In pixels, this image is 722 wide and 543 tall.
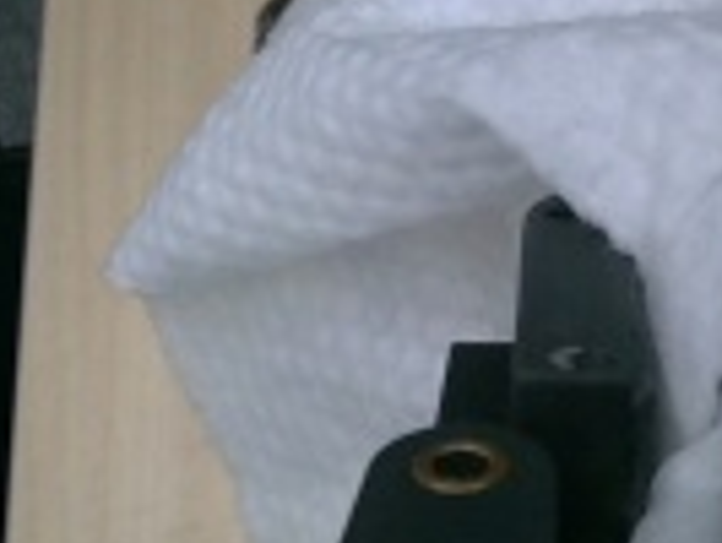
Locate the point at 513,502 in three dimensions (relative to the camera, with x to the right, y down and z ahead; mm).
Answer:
(9, 13, 67)

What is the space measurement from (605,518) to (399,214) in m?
0.047

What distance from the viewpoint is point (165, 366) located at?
10.32 inches

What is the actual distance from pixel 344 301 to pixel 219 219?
0.016 meters

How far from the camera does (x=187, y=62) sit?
11.75 inches

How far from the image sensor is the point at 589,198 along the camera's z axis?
94 millimetres

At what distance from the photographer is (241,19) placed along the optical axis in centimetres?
30.2

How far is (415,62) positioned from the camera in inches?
4.27

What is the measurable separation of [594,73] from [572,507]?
3.9cm

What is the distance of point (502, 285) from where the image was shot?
0.119 meters

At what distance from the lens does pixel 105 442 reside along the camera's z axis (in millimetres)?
257

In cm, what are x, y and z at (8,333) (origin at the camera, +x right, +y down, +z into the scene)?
(-11.5, 2.0, 41.9)

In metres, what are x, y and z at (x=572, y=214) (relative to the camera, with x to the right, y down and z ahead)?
(0.018, -0.005, 0.098)

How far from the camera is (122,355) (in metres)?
0.265

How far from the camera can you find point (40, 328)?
273 mm
